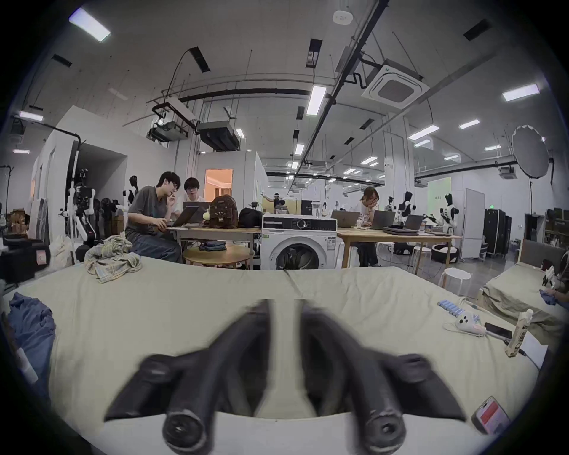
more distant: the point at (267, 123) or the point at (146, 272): point at (267, 123)
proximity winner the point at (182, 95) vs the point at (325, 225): point at (325, 225)
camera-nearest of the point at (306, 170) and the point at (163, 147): point at (163, 147)
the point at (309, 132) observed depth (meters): 7.2
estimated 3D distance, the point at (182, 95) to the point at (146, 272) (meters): 5.7
